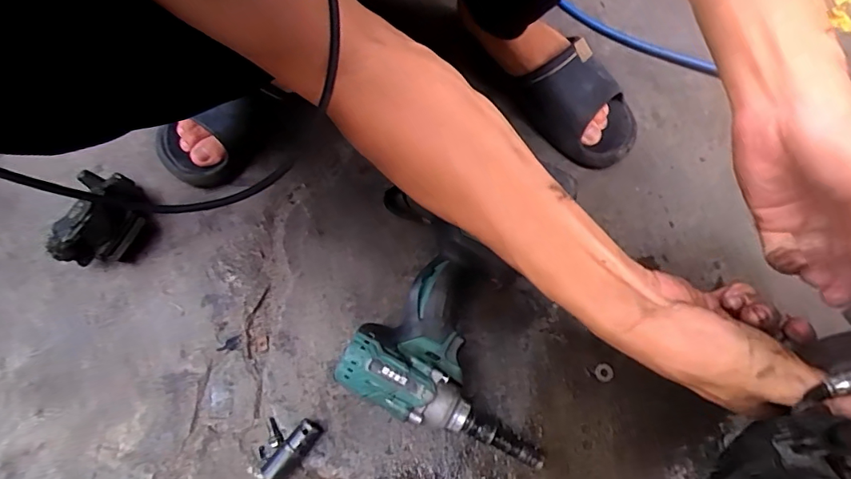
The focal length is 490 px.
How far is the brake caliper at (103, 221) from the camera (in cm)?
49.4
